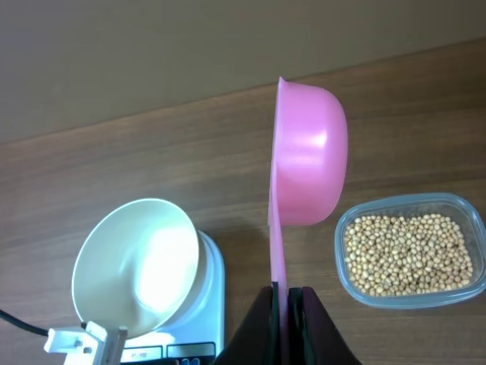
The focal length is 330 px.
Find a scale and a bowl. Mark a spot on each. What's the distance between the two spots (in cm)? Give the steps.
Scale: pixel (188, 341), depth ≈ 41.4 cm
Bowl: pixel (440, 203), depth ≈ 37.6 cm
Difference across the image ≈ 35.0 cm
Depth difference = 41.4 − 37.6 = 3.8 cm
Total distance = √(difference across the image² + depth difference²) = √(35.0² + 3.8²) = 35.2 cm
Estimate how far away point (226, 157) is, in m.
0.555
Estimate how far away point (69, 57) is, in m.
0.525
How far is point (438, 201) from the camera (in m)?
0.373
